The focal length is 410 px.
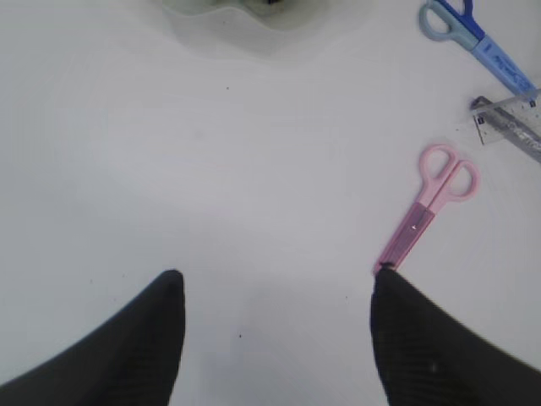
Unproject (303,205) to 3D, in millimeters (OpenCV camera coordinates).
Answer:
(26, 12, 321)

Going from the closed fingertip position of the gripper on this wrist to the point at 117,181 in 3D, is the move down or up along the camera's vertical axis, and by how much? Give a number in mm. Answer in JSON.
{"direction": "up", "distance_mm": 37}

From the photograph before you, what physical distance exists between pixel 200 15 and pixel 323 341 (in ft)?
0.87

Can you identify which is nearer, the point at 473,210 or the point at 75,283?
the point at 75,283

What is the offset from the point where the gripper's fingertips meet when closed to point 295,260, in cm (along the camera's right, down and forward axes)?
(1.7, 2.3, 19.7)

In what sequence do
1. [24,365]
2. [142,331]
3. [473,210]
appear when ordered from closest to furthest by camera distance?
[142,331] < [24,365] < [473,210]

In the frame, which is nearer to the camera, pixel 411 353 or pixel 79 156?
pixel 411 353

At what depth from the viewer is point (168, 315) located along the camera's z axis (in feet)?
0.34

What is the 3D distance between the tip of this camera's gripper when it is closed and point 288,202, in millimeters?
201

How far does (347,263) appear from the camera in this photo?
0.32 meters

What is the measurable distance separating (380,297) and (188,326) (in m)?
0.23

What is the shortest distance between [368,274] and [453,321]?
0.24 meters

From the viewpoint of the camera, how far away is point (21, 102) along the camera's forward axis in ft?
0.97

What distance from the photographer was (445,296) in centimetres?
33.3

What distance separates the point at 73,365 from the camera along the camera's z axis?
0.238 feet

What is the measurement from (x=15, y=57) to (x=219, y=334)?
9.72 inches

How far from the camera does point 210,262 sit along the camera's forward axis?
1.012ft

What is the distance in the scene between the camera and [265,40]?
1.066 ft

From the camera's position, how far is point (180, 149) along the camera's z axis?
12.22 inches

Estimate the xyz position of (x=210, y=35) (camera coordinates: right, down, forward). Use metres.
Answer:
(-0.046, -0.117, 0.319)

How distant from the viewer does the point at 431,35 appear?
0.34 m

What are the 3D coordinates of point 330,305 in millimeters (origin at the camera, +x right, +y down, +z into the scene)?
(46, 89, 319)

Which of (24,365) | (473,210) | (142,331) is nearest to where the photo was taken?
(142,331)

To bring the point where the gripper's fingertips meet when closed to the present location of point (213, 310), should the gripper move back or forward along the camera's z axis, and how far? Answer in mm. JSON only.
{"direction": "forward", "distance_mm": 186}

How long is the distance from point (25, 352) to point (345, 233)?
0.24 metres

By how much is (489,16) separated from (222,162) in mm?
257

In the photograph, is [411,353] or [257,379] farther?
[257,379]
